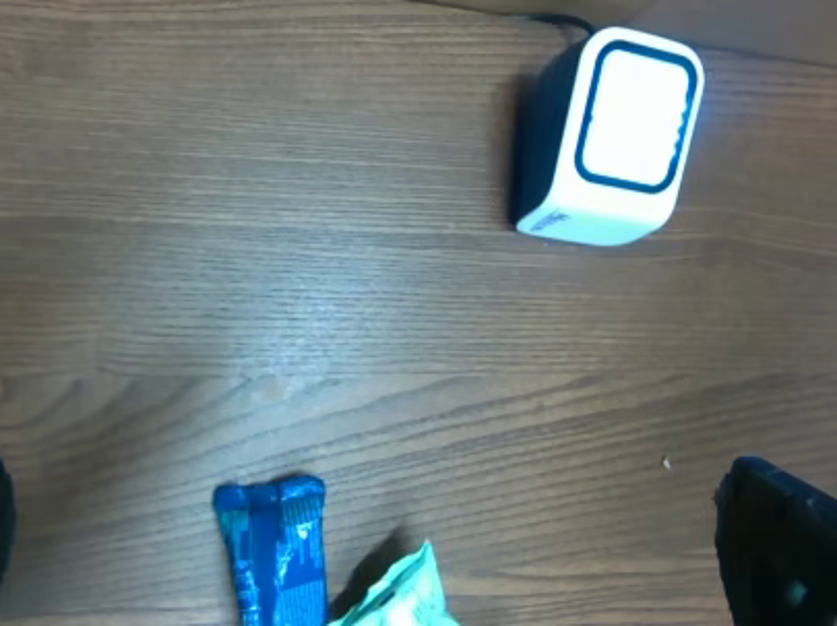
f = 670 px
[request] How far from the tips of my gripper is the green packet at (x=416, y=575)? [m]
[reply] It measures 0.310 meters.
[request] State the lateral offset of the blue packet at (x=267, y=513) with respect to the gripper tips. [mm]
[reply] About 49 millimeters to the left.
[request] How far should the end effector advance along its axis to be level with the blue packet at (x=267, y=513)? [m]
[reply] 0.197 meters more.
